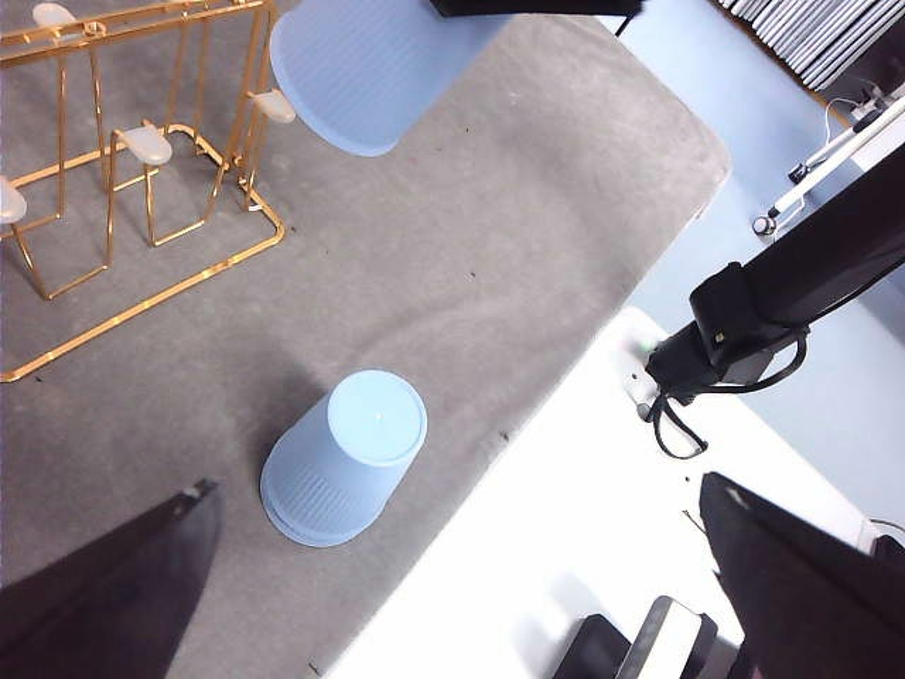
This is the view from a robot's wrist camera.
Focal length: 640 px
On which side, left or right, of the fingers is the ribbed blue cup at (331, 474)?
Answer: It's left for the ribbed blue cup at (331, 474).
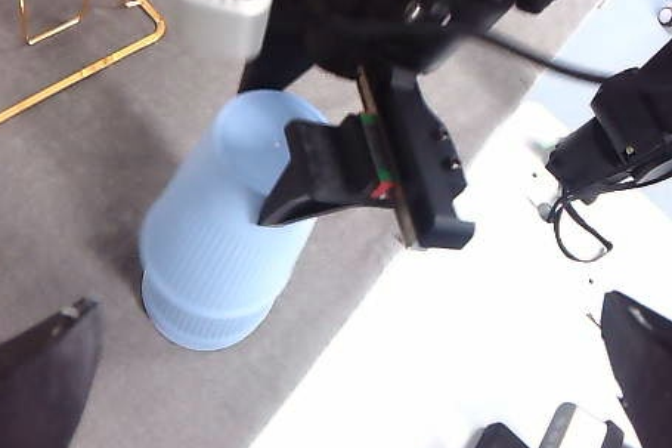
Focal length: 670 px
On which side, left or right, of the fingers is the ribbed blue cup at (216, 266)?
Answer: It's left for the ribbed blue cup at (216, 266).
